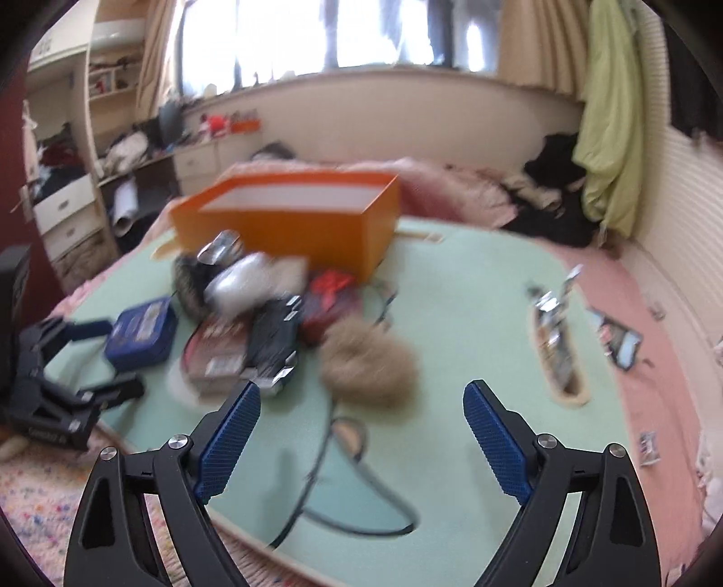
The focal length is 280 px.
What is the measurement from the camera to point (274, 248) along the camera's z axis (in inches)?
9.36

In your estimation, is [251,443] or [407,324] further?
[407,324]

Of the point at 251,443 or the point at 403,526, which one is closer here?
the point at 403,526

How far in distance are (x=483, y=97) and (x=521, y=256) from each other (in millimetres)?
1246

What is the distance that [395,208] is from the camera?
282 millimetres

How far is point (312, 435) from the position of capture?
0.440ft

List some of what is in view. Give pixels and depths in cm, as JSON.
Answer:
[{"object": "fur ball", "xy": [368, 364], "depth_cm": 13.7}]

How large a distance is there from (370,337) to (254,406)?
6.9 cm

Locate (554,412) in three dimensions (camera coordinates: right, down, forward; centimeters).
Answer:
(11.9, 6.4, 13.3)

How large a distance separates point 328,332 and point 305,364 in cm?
3.3

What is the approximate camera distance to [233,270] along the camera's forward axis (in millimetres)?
168

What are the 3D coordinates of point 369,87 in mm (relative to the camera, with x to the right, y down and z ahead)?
(41, -1130, 1103)

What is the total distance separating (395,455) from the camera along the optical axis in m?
0.125

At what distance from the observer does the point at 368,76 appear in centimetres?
106.8

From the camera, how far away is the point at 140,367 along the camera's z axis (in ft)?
0.533

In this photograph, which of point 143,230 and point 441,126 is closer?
point 441,126

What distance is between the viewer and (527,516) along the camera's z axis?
3.9cm

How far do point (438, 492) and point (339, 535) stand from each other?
50 mm
